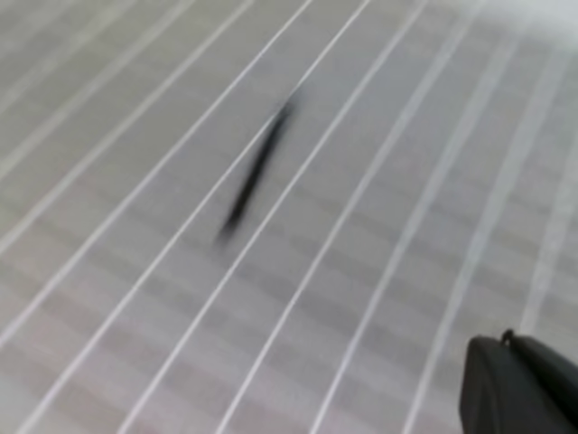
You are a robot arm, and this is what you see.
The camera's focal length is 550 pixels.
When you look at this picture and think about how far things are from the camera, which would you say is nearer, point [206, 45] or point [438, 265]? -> point [438, 265]
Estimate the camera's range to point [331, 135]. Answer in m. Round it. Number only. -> 0.46
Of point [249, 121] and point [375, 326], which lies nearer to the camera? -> point [375, 326]
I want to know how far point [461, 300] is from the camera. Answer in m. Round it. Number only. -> 0.39
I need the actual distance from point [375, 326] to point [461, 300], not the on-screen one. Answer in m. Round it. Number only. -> 0.07
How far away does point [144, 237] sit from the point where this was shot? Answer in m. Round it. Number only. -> 0.38
